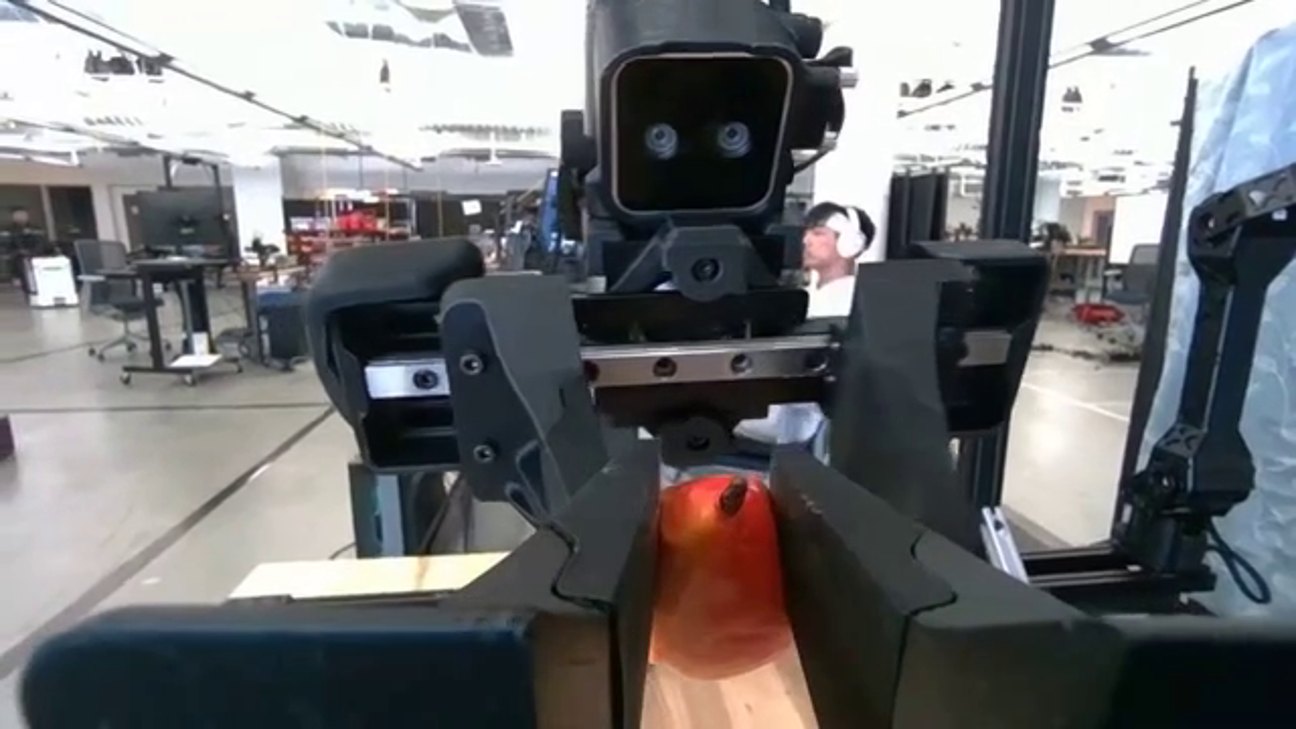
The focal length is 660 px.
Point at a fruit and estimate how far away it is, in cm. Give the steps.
Pixel: (721, 630)
Edge pixels: (721, 476), (721, 677)
Size in pixels = 677 − 476 = 201 px
Real size ≈ 3.1 cm
Depth = focal length × real size ÷ size in pixels = 660 × 3.1 ÷ 201 = 10.2 cm
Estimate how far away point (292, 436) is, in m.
3.900
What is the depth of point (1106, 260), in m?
5.098
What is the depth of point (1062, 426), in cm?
391.2
